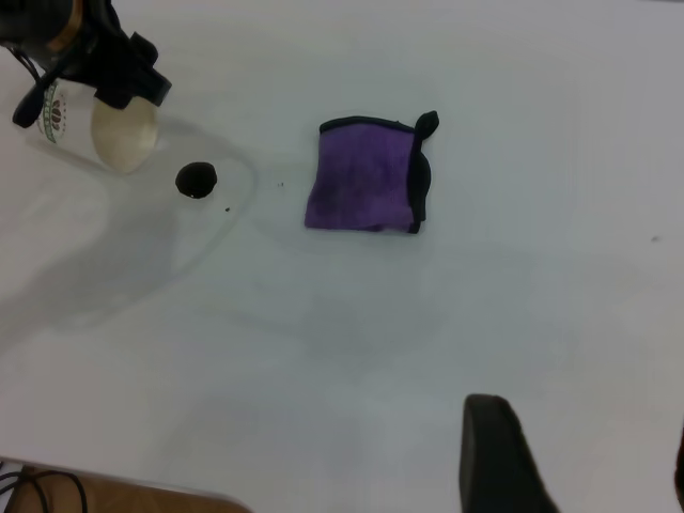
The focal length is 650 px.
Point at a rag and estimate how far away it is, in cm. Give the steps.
Pixel: (363, 189)
Opposite edges: (317, 167), (431, 173)
Apparent size = √((431 - 317)² + (173 - 167)²) = 114 px
Actual size ≈ 10.4 cm
Depth = focal length · actual size / apparent size = 650 · 10.4 / 114 = 59.3 cm
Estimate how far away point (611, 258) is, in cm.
54.5
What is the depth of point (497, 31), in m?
0.69
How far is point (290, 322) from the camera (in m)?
0.53
